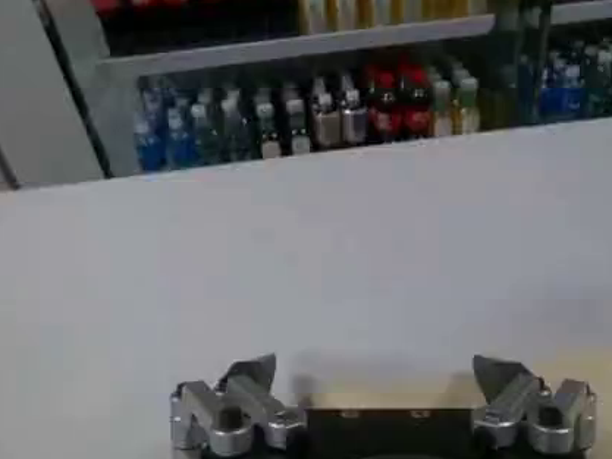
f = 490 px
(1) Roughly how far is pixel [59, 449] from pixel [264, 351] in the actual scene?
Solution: 99 millimetres or so.
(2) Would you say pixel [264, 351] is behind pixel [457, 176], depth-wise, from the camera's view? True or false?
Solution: false
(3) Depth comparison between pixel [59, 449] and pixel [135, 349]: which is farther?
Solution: I'd go with pixel [135, 349].
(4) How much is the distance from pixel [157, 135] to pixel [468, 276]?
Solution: roughly 1041 millimetres
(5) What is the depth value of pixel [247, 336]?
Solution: I'd estimate 259 millimetres.
